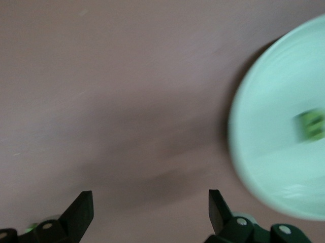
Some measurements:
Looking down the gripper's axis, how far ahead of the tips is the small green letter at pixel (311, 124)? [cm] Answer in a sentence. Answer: Moving straight along its axis, the tool tip reaches the level of the small green letter at pixel (311, 124) after 3.8 centimetres.
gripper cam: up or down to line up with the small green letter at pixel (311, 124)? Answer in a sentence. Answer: To point straight at the small green letter at pixel (311, 124), the robot's hand shifts in its camera picture up.
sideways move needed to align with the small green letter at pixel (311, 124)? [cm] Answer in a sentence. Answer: The lateral move that lines the hand up with the small green letter at pixel (311, 124) is 16.0 centimetres right.
